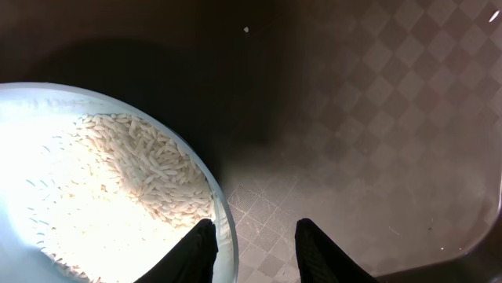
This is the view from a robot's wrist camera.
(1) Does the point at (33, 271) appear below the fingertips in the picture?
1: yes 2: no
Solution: 1: yes
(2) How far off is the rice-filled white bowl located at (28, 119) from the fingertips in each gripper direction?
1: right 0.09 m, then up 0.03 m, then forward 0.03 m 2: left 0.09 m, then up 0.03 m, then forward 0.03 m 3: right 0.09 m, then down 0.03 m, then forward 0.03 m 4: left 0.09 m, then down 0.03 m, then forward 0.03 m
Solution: 2: left 0.09 m, then up 0.03 m, then forward 0.03 m
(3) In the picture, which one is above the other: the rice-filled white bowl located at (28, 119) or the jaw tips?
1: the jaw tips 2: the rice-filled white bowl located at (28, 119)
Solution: 2: the rice-filled white bowl located at (28, 119)
